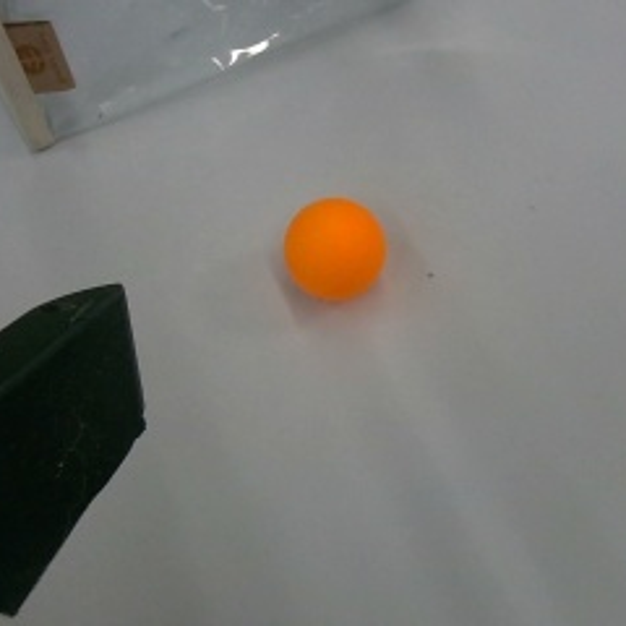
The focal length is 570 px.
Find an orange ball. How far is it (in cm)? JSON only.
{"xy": [335, 246], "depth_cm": 21.0}
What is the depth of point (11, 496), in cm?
6.0
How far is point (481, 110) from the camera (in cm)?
28.2
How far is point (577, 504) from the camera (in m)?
0.205
